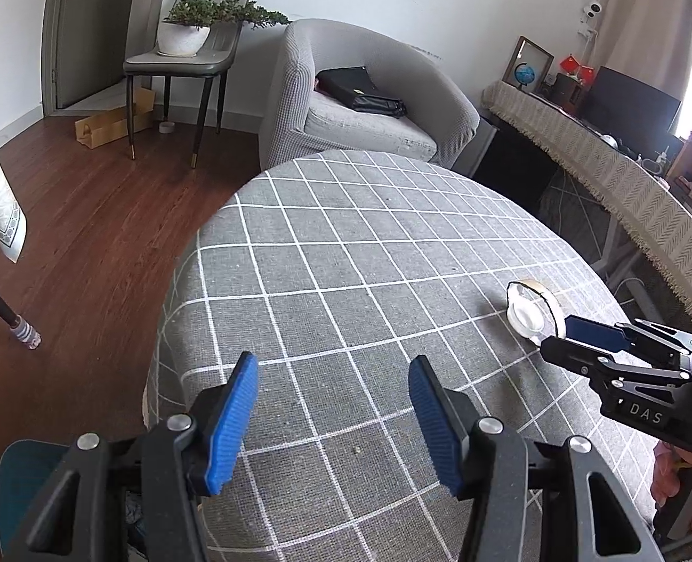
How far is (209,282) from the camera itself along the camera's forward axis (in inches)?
6.61

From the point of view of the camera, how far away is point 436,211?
31.5 cm

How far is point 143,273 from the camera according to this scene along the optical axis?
762 mm

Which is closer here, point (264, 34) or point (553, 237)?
point (553, 237)

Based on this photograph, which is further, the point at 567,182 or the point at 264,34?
the point at 567,182

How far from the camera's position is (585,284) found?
0.33m

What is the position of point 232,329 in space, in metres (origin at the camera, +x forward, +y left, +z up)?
(0.153, 0.056, -0.024)

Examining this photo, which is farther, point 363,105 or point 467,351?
point 363,105

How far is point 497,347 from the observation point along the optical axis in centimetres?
20.4

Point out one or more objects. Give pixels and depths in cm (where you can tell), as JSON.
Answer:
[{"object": "long sideboard", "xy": [601, 163], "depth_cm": 77.8}, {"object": "teal trash bin", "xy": [21, 483]}, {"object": "roll", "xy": [532, 308], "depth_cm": 22.6}]

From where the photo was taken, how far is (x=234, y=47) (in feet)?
3.58

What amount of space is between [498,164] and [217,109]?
4.619 ft

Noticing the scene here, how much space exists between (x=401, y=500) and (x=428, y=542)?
0.03m

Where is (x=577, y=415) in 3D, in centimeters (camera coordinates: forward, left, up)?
(17.9, -16.9, -9.8)

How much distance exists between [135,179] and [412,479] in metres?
1.31

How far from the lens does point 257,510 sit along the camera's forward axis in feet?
0.33

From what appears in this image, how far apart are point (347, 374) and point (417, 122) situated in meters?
1.24

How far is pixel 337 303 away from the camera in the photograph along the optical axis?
7.43 inches
